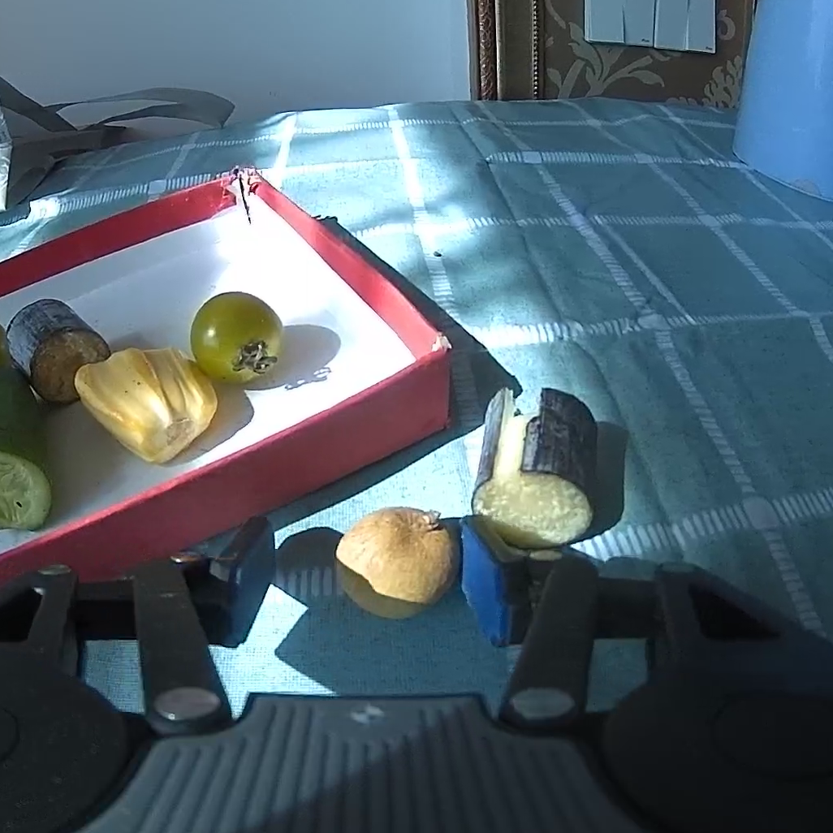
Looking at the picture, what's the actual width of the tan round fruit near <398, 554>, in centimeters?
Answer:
3.0 cm
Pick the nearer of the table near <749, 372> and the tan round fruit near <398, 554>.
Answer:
the tan round fruit
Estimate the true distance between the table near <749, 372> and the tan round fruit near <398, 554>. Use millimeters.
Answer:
173 mm
